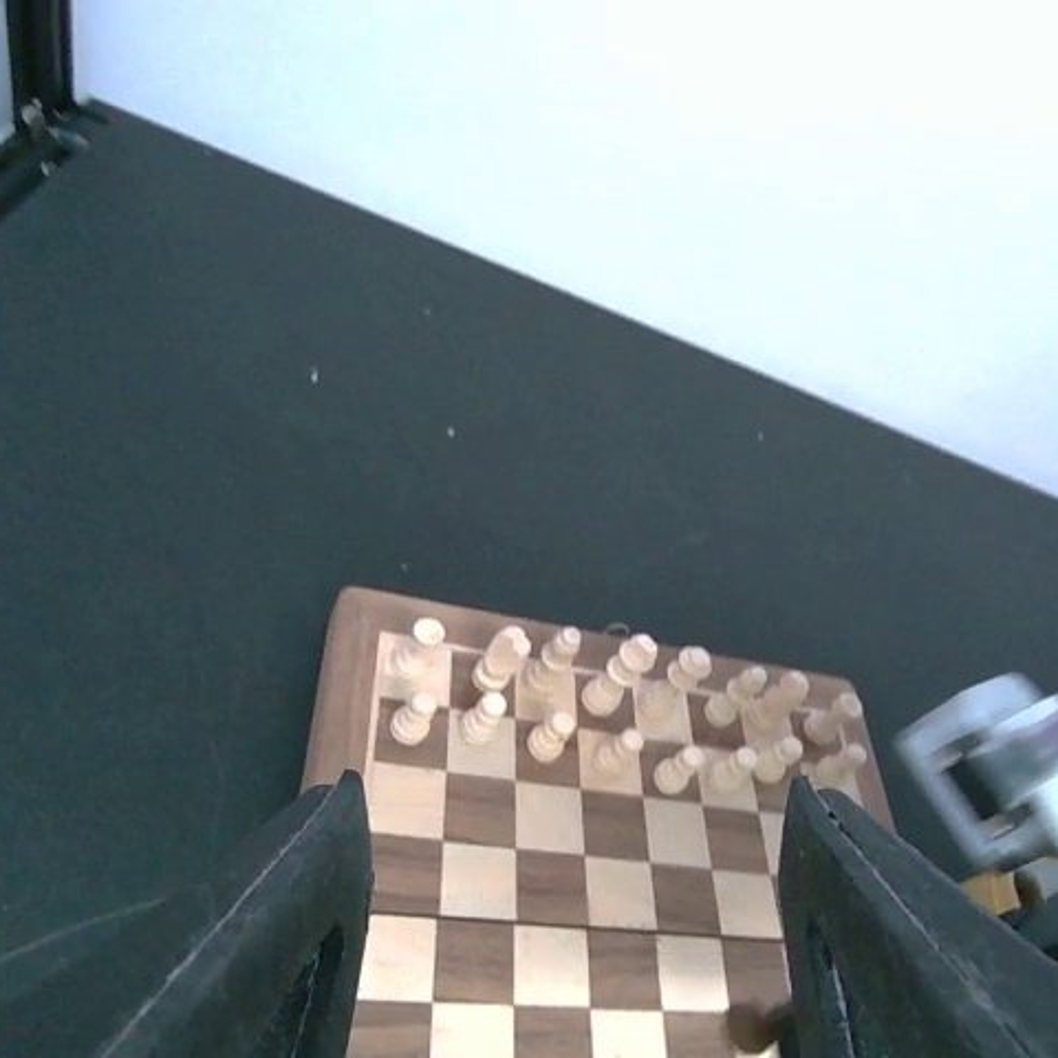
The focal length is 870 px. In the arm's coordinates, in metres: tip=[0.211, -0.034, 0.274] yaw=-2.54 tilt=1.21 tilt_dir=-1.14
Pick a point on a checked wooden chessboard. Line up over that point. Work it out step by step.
Checked wooden chessboard: pixel (578, 871)
Going straight down, the gripper lands: below the picture
Offset right in the picture ≈ 0.107 m
Offset up in the picture ≈ 0.095 m
Picture right, in the arm's axes = (cos(yaw), sin(yaw)) = (cos(-2.54), sin(-2.54)) = (-0.824, -0.566)
Picture up, in the arm's axes = (-sin(yaw), cos(yaw)) = (0.566, -0.824)
Move = offset right × picture right + offset up × picture up = 0.107 × (-0.824, -0.566) + 0.095 × (0.566, -0.824) = (-0.034, -0.139) m
New position = tip + move = (0.211, -0.034) + (-0.034, -0.139) = (0.177, -0.173) m
Distance to move = √((-0.034)² + (-0.139)²) = 0.143 m
Lined up already (within 0.02 m)? 0.143 ≥ 0.02, so no
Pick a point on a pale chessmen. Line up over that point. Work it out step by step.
Pale chessmen: pixel (510, 649)
Going straight down, the gripper lands: below the picture
Offset right in the picture ≈ 0.060 m
Offset up in the picture ≈ 0.172 m
Picture right, in the arm's axes = (cos(yaw), sin(yaw)) = (cos(-2.54), sin(-2.54)) = (-0.824, -0.566)
Picture up, in the arm's axes = (-sin(yaw), cos(yaw)) = (0.566, -0.824)
Move = offset right × picture right + offset up × picture up = 0.060 × (-0.824, -0.566) + 0.172 × (0.566, -0.824) = (0.048, -0.176) m
New position = tip + move = (0.211, -0.034) + (0.048, -0.176) = (0.259, -0.210) m
Distance to move = √(0.048² + (-0.176)²) = 0.182 m
Lined up already (within 0.02 m)? 0.182 ≥ 0.02, so no
